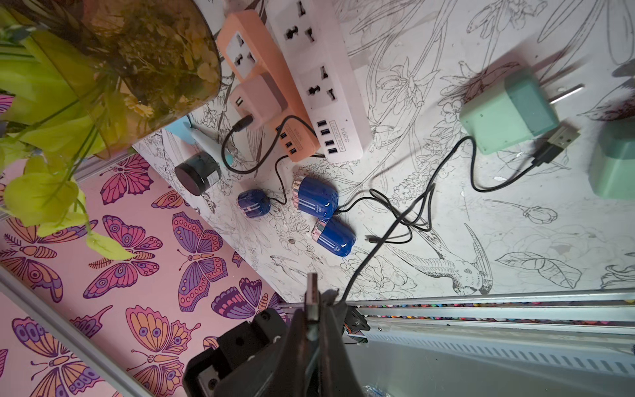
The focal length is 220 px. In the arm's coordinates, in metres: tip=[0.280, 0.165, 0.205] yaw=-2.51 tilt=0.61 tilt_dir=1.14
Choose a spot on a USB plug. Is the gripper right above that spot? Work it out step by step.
USB plug: pixel (311, 291)
Where the gripper would land: (320, 308)
Error right in the picture ≈ -0.009 m
Error up in the picture ≈ -0.005 m, ignoring height (the point only appears above the landing spot because of the viewpoint)
Picture right, in the arm's axes = (cos(yaw), sin(yaw)) = (cos(-2.51), sin(-2.51)) = (-0.807, -0.590)
Picture up, in the arm's axes = (-sin(yaw), cos(yaw)) = (0.590, -0.807)
Move = error right · picture right + error up · picture up = -0.009 · (-0.807, -0.590) + (-0.005) · (0.590, -0.807) = (0.004, 0.009) m
Target = tip + move = (0.280, 0.165) + (0.004, 0.009) = (0.284, 0.174) m
Length of the move = √(0.004² + 0.009²) = 0.010 m
Lined up (within 0.02 m)? 0.010 < 0.02, so yes
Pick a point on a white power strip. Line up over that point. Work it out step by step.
White power strip: pixel (319, 85)
Where the gripper would land: (320, 308)
Error right in the picture ≈ -0.096 m
Error up in the picture ≈ 0.026 m
Picture right, in the arm's axes = (cos(yaw), sin(yaw)) = (cos(-2.51), sin(-2.51)) = (-0.807, -0.590)
Picture up, in the arm's axes = (-sin(yaw), cos(yaw)) = (0.590, -0.807)
Move = error right · picture right + error up · picture up = -0.096 · (-0.807, -0.590) + 0.026 · (0.590, -0.807) = (0.093, 0.036) m
Target = tip + move = (0.280, 0.165) + (0.093, 0.036) = (0.373, 0.201) m
Length of the move = √(0.093² + 0.036²) = 0.100 m
Lined up before moving (within 0.02 m)? 0.100 ≥ 0.02, so no
